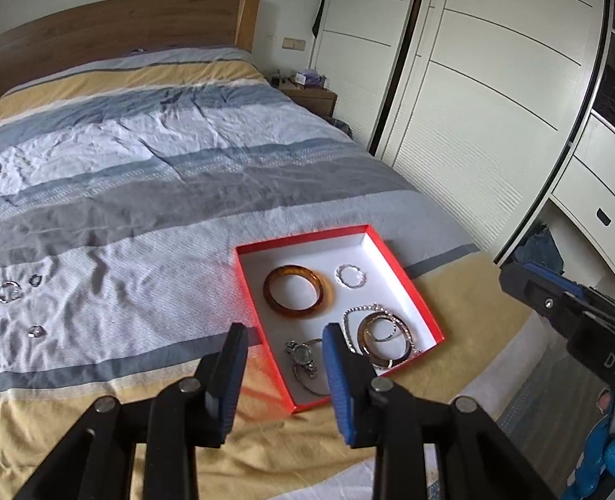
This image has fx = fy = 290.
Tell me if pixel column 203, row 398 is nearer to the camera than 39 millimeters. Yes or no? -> No.
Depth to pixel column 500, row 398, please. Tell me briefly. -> Maybe 288 millimeters.
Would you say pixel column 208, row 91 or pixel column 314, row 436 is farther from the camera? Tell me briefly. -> I think pixel column 208, row 91.
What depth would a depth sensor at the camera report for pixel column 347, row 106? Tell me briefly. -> About 1622 millimeters.
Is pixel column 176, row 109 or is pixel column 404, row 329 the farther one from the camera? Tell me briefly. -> Pixel column 176, row 109 is further away.
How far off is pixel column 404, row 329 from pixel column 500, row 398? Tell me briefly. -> Around 182 millimeters, point to point.
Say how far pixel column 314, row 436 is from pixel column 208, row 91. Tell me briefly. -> My estimate is 1156 millimeters.
